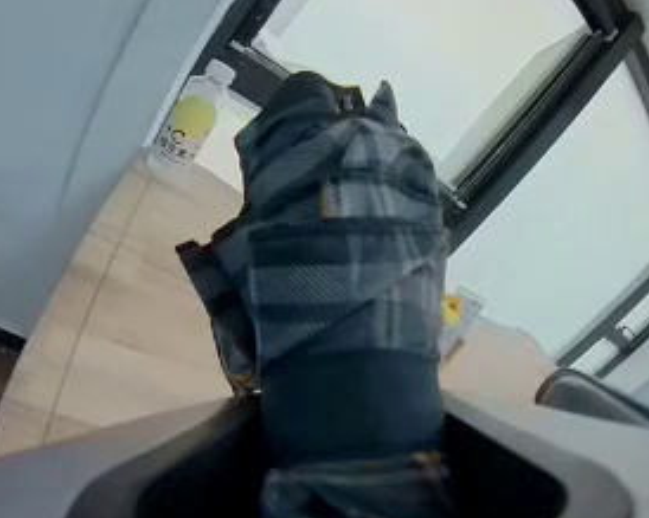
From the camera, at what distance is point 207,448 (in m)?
0.08

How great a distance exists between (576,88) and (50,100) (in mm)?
1255

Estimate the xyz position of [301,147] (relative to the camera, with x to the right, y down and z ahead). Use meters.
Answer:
(-0.006, -0.030, 0.092)

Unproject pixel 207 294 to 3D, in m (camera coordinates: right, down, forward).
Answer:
(-0.035, 0.011, 0.105)

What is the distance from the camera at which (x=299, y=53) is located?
30.34 inches

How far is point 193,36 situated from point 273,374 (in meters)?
0.51

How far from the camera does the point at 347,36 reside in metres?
0.76

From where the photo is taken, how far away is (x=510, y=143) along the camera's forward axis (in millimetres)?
949

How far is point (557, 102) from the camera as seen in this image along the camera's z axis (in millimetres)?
876

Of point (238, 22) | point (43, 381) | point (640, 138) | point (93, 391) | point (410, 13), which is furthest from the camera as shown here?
point (640, 138)

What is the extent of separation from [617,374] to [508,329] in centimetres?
220.8

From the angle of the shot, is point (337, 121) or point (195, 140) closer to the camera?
point (337, 121)

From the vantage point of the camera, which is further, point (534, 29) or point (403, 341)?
point (534, 29)

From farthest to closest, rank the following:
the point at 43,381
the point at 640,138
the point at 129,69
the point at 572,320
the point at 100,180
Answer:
1. the point at 572,320
2. the point at 640,138
3. the point at 100,180
4. the point at 129,69
5. the point at 43,381

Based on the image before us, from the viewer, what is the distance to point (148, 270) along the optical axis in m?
0.38

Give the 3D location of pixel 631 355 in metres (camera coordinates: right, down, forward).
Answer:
(2.326, 0.817, 2.230)

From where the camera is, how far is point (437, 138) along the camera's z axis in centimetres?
98.3

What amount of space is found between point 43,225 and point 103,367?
0.47m

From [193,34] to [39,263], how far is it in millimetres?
550

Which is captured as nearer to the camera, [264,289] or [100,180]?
[264,289]

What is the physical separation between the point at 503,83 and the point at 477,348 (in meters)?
0.75

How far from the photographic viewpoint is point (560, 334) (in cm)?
185.4

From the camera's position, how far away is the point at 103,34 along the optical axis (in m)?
0.40
